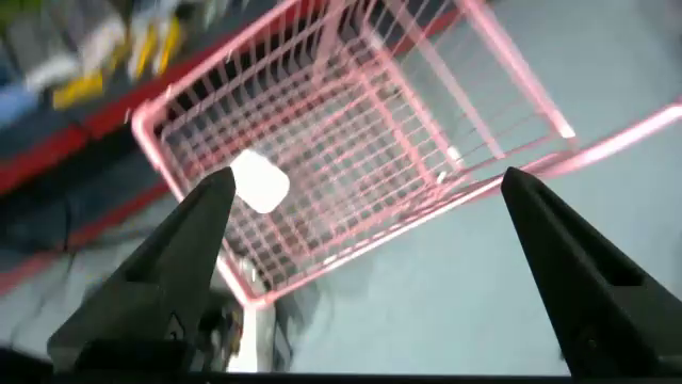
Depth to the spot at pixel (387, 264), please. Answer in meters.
1.07 m.

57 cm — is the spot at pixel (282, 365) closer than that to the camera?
No.

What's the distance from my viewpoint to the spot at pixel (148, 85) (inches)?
28 in.

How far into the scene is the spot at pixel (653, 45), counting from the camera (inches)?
49 in.

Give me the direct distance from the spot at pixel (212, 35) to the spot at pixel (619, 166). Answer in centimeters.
140 cm.

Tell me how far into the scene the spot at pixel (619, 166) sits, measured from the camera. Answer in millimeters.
1262 mm.

